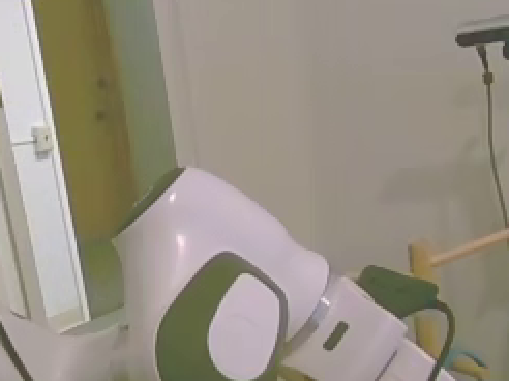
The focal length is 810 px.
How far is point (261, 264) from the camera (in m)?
0.524
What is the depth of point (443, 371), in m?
0.515
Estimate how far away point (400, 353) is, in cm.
52.2
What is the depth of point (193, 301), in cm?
47.4
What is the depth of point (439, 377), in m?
0.514
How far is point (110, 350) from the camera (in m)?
0.500
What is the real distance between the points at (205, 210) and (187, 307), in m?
0.073
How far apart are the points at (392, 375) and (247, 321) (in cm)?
10.5
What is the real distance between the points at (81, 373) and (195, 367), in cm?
10.8
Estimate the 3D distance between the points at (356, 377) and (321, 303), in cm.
5.9
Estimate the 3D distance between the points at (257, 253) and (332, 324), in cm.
7.0
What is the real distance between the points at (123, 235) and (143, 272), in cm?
3.4
